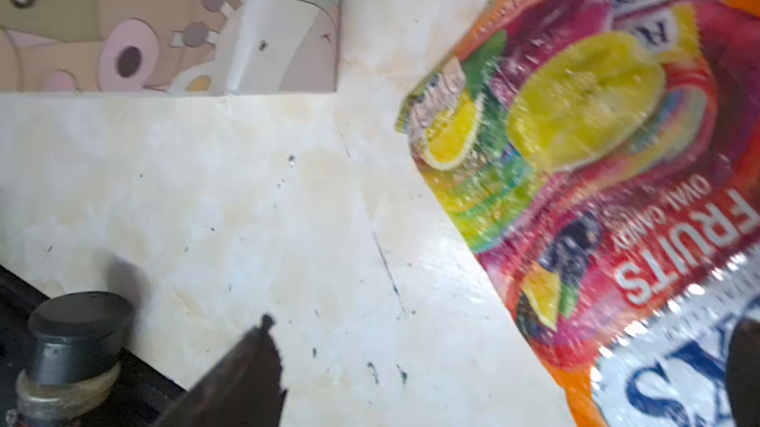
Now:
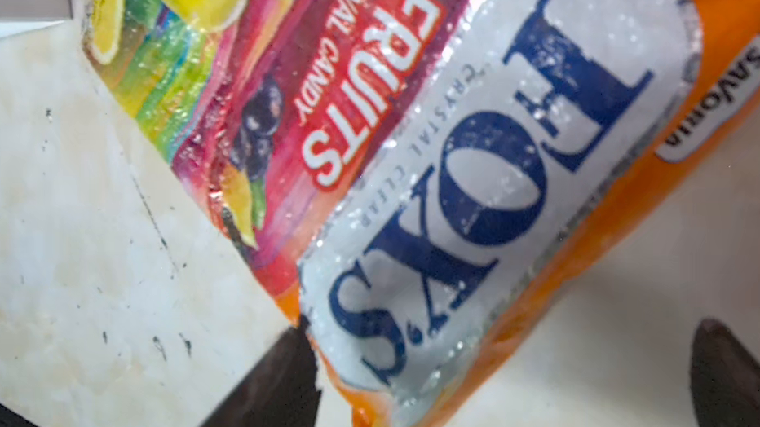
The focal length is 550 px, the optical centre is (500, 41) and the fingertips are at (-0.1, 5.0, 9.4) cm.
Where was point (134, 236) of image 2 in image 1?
[365, 278]
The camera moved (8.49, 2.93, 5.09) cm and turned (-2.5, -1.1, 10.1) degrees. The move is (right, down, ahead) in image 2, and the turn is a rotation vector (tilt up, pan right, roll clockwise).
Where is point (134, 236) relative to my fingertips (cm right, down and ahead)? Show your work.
Match in image 1: (365, 278)
Lens distortion: small
Corrected for the turn = (365, 278) rotated by (2.5, 1.1, -10.1) degrees = (419, 268)
Shift in x = 419 − 134 = 285 px
Pixels from centre = 419 − 500 = -81 px
Depth = (focal length × move right − pixels from centre × move ahead) ÷ shift = (550 × 8.49 − (-81) × 5.09) ÷ 285 = (4669.5 − (-412.29)) ÷ 285 = 5081.79 ÷ 285 = 17.8 cm
Right of the camera ≈ -11.8 cm
Down from the camera ≈ 6.0 cm
From the fingertips = (right, down, depth) − fingertips = (-11.8, 6.0, 17.8) − (-0.1, 5.0, 9.4) = (-11.7, 1.0, 8.4) cm
Would closing now pinch that exact spot? no
